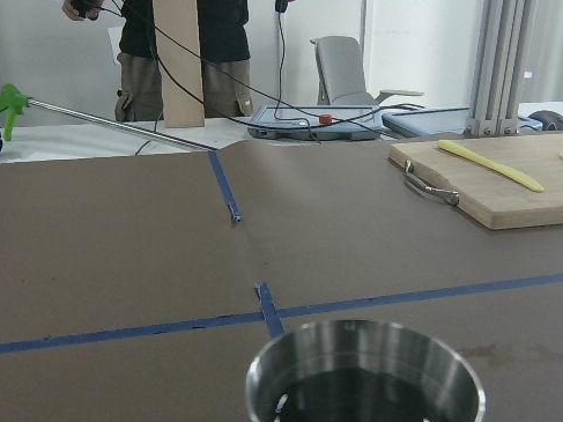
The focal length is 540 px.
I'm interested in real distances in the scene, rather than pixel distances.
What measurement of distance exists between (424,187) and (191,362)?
331 mm

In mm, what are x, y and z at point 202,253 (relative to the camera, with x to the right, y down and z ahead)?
(-63, 34, 430)

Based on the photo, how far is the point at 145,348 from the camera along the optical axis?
313mm

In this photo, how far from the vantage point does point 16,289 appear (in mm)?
380

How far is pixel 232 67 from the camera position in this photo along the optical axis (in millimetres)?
1651

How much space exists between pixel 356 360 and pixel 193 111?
1.189 metres

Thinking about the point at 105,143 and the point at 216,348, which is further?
the point at 105,143

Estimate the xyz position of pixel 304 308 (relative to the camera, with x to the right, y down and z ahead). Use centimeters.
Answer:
(1.5, 6.4, 35.3)

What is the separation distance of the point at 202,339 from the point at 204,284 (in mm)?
66

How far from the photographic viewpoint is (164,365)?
29.8cm

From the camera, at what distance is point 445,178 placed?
545 millimetres

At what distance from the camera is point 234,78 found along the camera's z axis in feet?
5.393

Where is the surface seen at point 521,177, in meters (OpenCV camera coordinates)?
(0.239, -0.033, 0.532)

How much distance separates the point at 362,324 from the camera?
13.2cm

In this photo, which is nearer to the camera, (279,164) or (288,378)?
(288,378)

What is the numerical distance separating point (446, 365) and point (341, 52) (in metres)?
2.260

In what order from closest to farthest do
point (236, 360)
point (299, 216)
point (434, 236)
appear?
point (236, 360)
point (434, 236)
point (299, 216)

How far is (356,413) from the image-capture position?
137 millimetres

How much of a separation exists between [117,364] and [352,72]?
7.140ft

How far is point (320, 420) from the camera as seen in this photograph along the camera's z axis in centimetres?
13.6

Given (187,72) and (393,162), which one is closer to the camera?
(393,162)

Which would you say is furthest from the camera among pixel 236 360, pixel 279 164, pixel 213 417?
pixel 279 164

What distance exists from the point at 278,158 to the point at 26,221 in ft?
0.985
